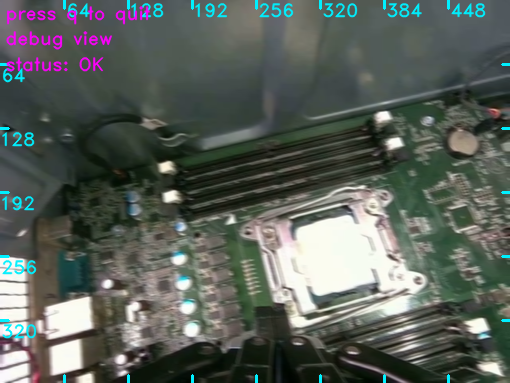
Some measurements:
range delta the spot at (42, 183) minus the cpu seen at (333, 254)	-1.5 in
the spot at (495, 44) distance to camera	7.6 in
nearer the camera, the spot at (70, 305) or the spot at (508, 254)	the spot at (70, 305)
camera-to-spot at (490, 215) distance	8.1 in
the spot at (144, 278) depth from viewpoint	7.7 in
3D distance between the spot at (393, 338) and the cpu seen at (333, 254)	2.3 in
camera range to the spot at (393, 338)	7.1 in
